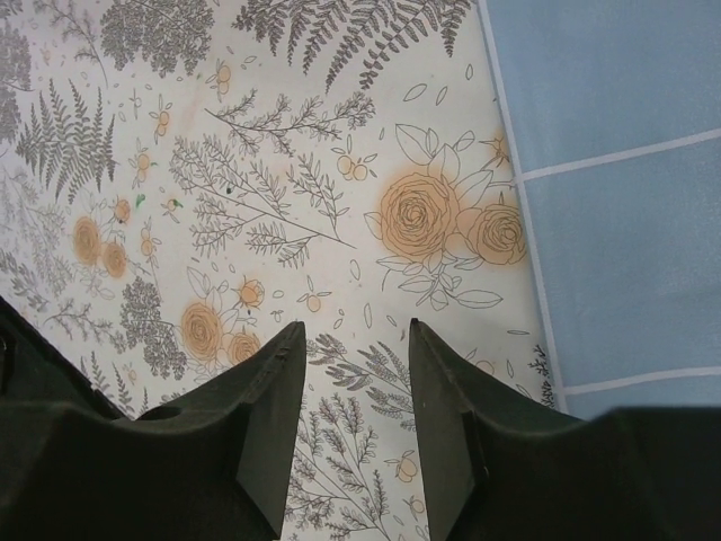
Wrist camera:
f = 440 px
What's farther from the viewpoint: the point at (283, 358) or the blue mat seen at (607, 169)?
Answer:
The blue mat seen at (607, 169) is the more distant one.
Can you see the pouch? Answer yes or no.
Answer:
No.
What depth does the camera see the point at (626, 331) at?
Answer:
Close to 16.3 cm.
